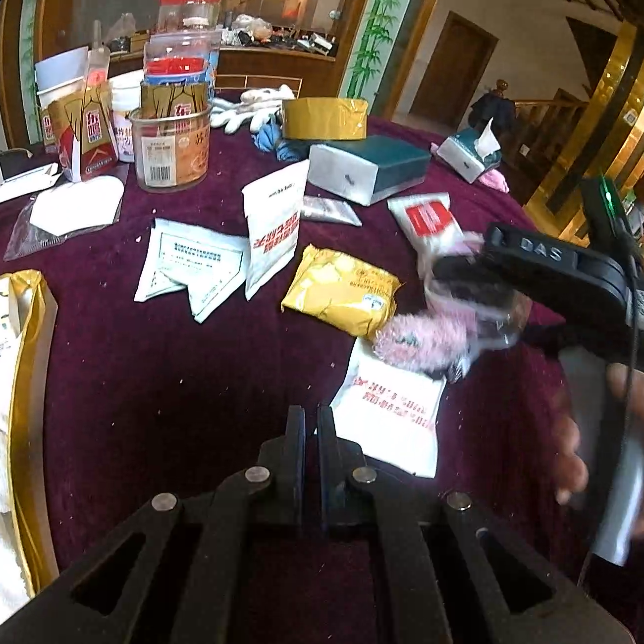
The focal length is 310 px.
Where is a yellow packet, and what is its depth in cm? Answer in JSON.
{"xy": [342, 292], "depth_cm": 19.8}
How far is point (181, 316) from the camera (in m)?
0.188
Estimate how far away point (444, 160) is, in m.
0.455
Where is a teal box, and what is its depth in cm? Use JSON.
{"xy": [369, 169], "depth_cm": 26.1}
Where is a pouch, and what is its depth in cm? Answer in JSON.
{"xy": [485, 317], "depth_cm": 17.1}
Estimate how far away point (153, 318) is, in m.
0.183
